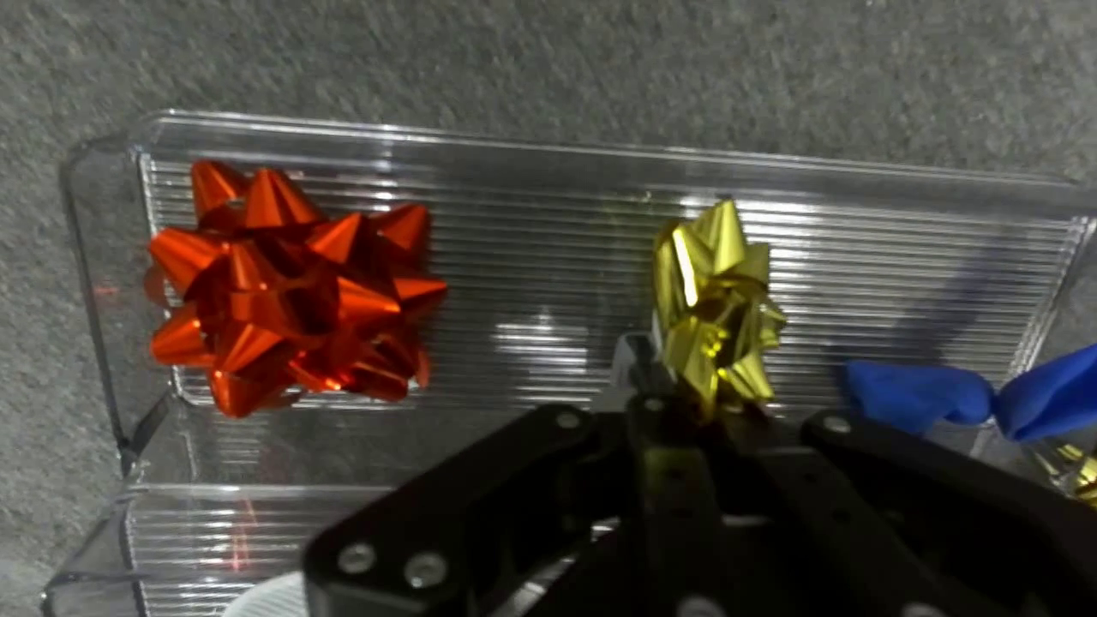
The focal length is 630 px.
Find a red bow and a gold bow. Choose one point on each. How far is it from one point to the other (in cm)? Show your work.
Red bow: pixel (287, 300), depth ≈ 13.8 cm
Gold bow: pixel (716, 309), depth ≈ 13.4 cm
Offset across the image ≈ 9.3 cm
Depth offset = 13.8 − 13.4 = 0.4 cm
Total distance = √(offset across the image² + depth offset²) = √(9.3² + 0.4²) = 9.3 cm
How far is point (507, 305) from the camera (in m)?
0.176
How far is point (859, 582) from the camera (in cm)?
7.4
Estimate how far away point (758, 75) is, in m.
0.159
